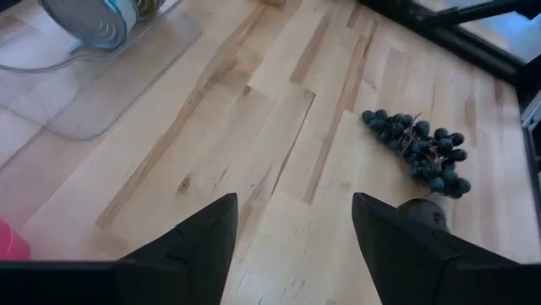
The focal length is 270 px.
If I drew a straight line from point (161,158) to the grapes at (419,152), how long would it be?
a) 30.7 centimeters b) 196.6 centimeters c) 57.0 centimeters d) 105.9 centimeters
a
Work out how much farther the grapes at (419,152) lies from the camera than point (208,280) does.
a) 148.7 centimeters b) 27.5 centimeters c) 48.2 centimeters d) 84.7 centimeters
b
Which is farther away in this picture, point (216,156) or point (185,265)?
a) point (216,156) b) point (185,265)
a
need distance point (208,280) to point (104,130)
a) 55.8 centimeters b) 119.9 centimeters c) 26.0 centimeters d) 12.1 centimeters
c
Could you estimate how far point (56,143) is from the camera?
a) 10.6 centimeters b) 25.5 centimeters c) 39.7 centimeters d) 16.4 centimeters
b
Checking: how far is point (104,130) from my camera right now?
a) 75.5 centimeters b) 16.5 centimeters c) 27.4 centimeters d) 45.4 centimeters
c
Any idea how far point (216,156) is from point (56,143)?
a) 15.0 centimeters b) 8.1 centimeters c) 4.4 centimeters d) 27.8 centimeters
a
